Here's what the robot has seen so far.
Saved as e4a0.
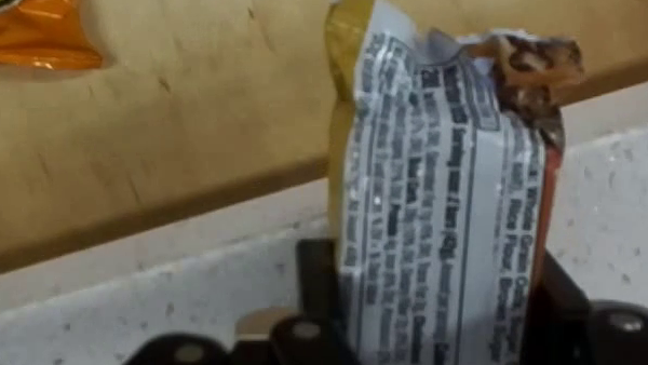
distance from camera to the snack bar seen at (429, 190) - 14.5 centimetres.
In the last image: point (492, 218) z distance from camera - 14.5 centimetres.
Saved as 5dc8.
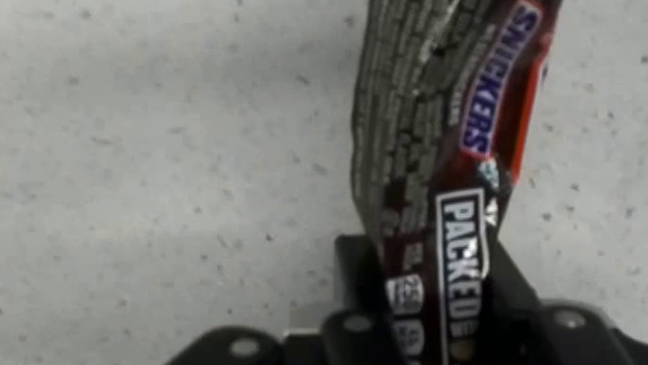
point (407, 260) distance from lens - 13.7 centimetres.
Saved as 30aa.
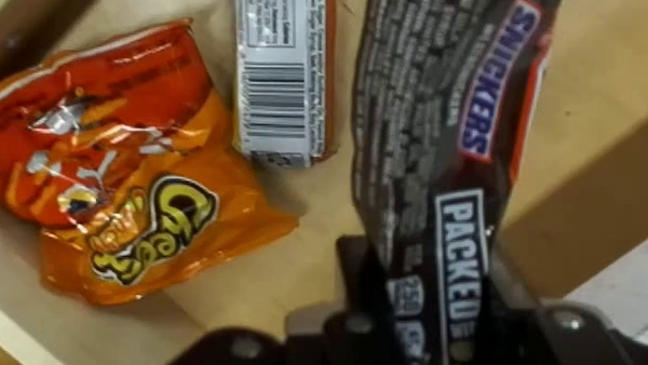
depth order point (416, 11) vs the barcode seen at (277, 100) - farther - The barcode seen at (277, 100).
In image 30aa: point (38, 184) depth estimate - 31.6 centimetres.
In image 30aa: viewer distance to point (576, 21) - 32.4 centimetres.
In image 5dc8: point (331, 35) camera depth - 18.6 centimetres.
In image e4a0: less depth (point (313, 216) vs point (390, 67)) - Point (390, 67).
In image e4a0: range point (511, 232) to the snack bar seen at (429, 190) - 1.7 centimetres.
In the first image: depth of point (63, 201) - 34.7 centimetres.
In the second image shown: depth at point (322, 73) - 18.9 centimetres.
